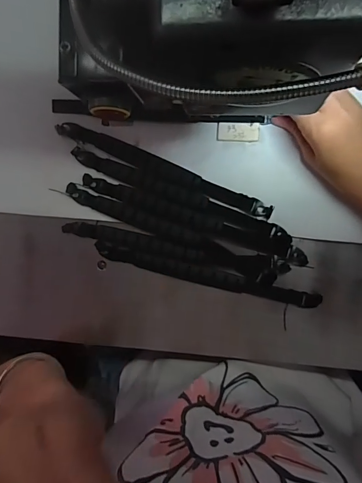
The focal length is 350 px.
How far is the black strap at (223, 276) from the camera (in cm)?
35.9
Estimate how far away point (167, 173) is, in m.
0.354
